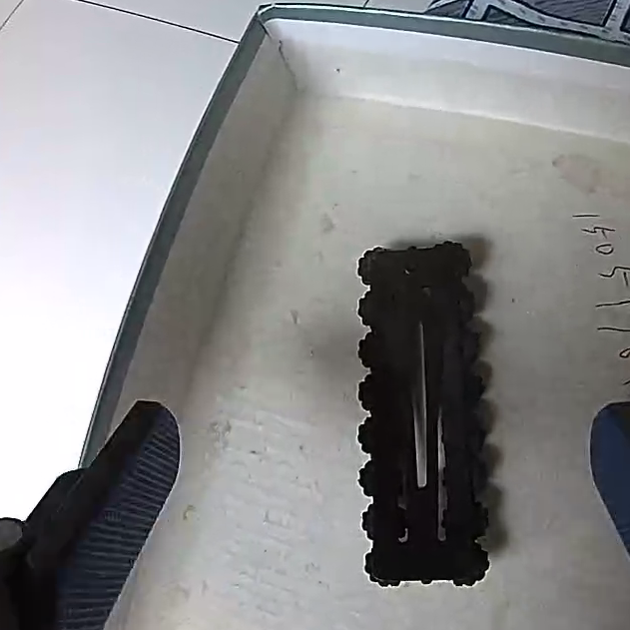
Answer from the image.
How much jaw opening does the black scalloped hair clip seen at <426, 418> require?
About 0.029 m

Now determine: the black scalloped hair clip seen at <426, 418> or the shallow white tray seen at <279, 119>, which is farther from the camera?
The shallow white tray

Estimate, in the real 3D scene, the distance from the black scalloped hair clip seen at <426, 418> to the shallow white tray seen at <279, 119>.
About 0.093 m

